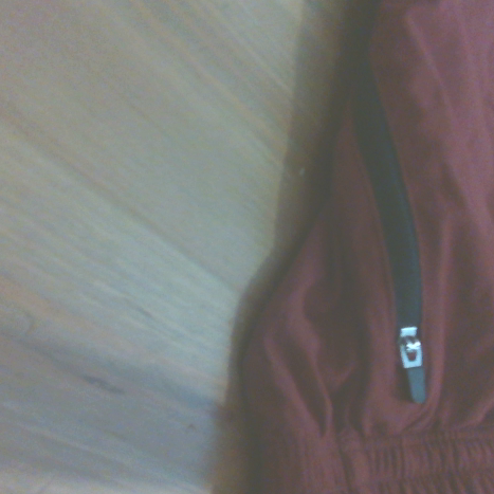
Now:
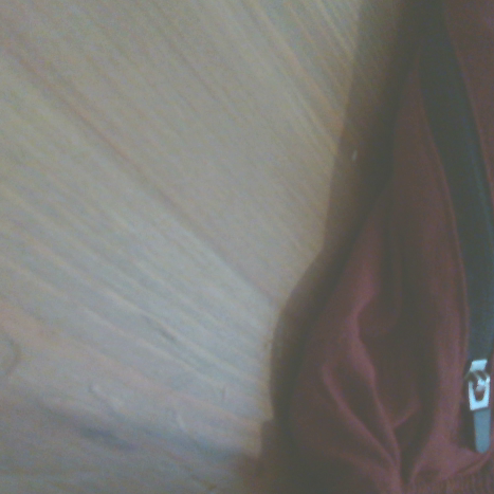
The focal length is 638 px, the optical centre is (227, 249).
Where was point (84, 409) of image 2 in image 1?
[82, 363]
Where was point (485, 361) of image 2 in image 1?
[414, 328]
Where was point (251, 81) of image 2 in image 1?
[200, 123]
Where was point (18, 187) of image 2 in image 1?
[24, 212]
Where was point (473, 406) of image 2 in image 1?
[406, 365]
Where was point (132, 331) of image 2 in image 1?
[116, 309]
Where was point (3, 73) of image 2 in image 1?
[9, 138]
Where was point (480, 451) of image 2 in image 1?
[418, 402]
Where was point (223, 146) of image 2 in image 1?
[180, 172]
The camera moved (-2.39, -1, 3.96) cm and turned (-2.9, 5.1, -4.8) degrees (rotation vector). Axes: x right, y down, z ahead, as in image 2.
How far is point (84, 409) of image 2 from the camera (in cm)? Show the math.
Match in image 1: (82, 363)
Lens distortion: small
Without the rotation = (82, 363) rotated by (2.9, -5.1, 4.8) degrees = (14, 317)
Shift in y = 317 − 409 = -92 px
Pixels from centre = 317 − 249 = 68 px
Depth = (focal length × move down − pixels from centre × move ahead) ÷ shift = (638 × (-1) − 68 × 3.96) ÷ (-92) = (-638 − 269.28) ÷ (-92) = -907.28 ÷ (-92) = 9.9 cm
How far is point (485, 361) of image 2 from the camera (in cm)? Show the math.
Match in image 1: (414, 328)
Lens distortion: small
Without the rotation = (414, 328) rotated by (2.9, -5.1, 4.8) degrees = (347, 307)
Shift in x = 347 − 485 = -138 px
Pixels from centre = 347 − 227 = 120 px
Depth = (focal length × move right − pixels from centre × move ahead) ÷ shift = (638 × (-2.39) − 120 × 3.96) ÷ (-138) = (-1524.82 − 475.2) ÷ (-138) = -2000.02 ÷ (-138) = 14.5 cm
